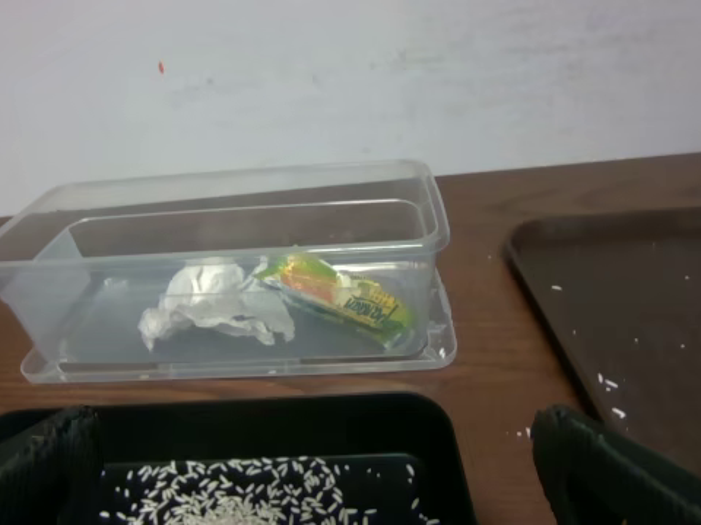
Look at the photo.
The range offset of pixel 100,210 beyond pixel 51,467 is 31.8 cm.
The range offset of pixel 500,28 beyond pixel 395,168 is 15.7 cm.
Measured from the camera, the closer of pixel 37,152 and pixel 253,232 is pixel 253,232.
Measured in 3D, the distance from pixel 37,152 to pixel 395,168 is 47.5 cm.
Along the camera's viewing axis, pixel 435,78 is 55.2 cm out.
